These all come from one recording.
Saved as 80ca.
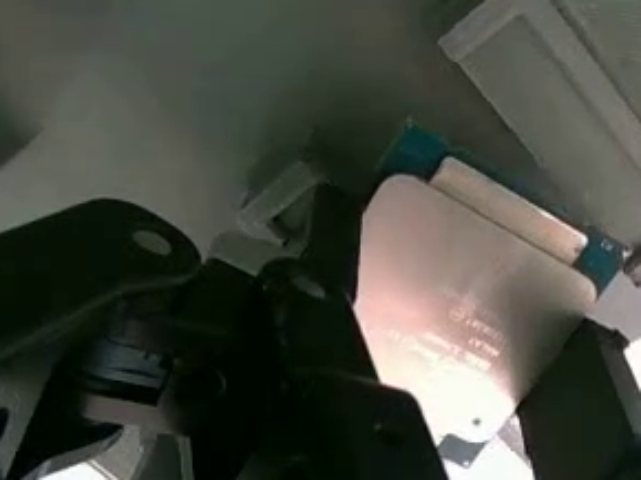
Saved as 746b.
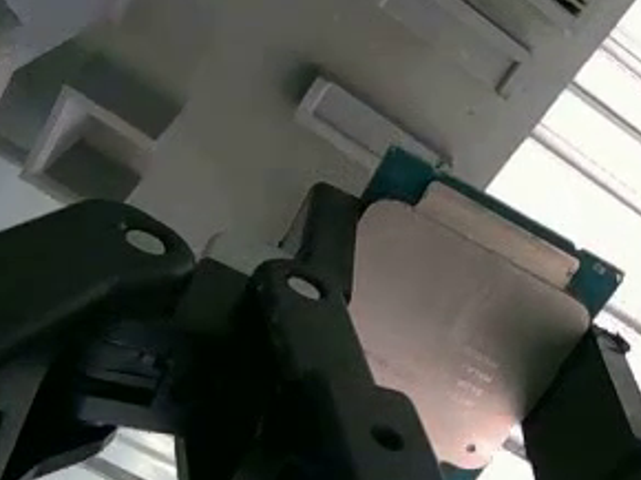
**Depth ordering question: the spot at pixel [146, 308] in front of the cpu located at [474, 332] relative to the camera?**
yes

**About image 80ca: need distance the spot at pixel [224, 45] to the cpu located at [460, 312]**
About 2.5 in apart.

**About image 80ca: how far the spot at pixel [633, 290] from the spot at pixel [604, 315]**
0.3 in

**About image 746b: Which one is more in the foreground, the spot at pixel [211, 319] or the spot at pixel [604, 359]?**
Going with the spot at pixel [211, 319].

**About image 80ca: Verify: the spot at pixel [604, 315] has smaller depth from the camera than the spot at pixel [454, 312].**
no

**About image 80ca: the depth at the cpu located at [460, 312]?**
5.7 in from the camera.

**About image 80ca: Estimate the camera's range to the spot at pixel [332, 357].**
The depth is 4.0 in.

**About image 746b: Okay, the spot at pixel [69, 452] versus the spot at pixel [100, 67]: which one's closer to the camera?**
The nearer one is the spot at pixel [69, 452].

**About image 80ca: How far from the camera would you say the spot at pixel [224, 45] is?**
Roughly 6.3 in from the viewpoint.

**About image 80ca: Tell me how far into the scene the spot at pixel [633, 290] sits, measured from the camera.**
6.6 in.

